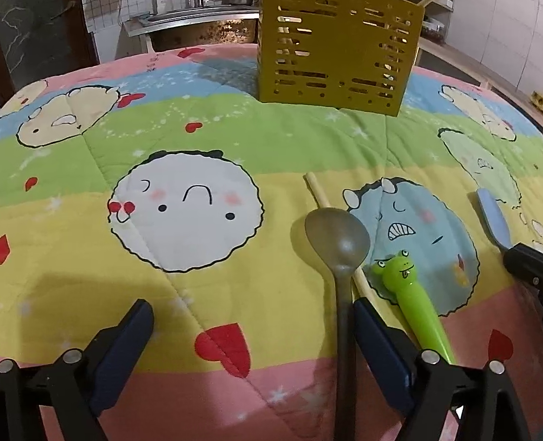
The additional distance from the camera to the point at (412, 199), beyond the quilt at (121, 293), is 0.055 m.
The point at (390, 183) and the quilt at (121, 293) are 0.179 m apart.
The z-distance from the camera to the point at (21, 261) is 0.109 m.
Checking the point at (351, 402) against the point at (34, 232), the one with less depth is the point at (351, 402).
Ranking the point at (390, 183) and the point at (56, 283) by depth, the farther comes out as the point at (390, 183).
From where the picture was taken, the point at (319, 65) is about 0.214 m away.
